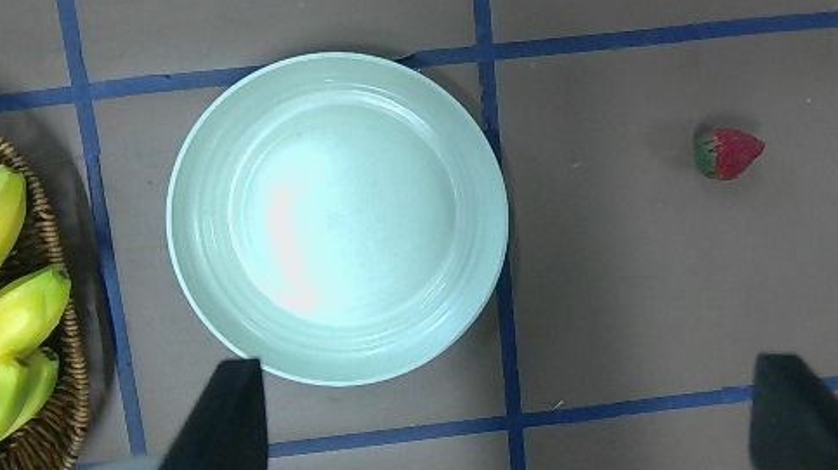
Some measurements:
Of the red strawberry @ 726,151 and the plate @ 337,205, which is smaller once you account for perspective?
Answer:
the red strawberry
Left or right: which way does the red strawberry @ 726,151 travel to reach the plate @ 337,205 in this shot?
Answer:
left
